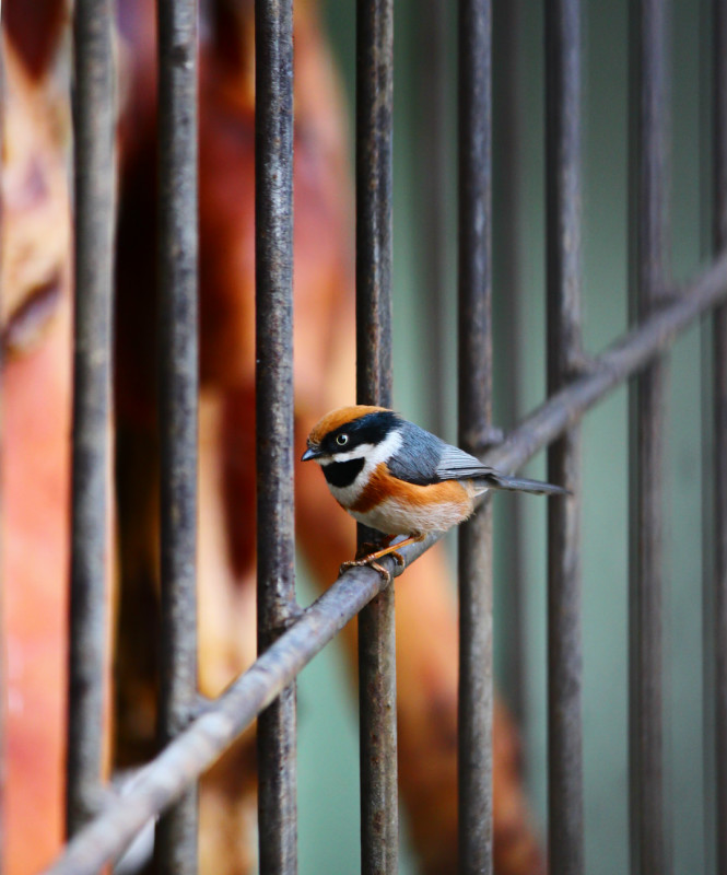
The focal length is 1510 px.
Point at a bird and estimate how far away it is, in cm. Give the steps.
Position in the image: (401, 477)
Endpoints: (305, 451), (565, 494)
Apparent span = √((565 − 305)² + (494 − 451)²) = 264 px
Real span ≈ 9.4 cm
Distance from the camera = focal length × real span / apparent span = 1510 × 9.4 / 264 = 53.8 cm
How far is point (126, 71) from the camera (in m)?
0.593
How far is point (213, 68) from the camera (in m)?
0.634
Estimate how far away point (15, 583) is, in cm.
56.9
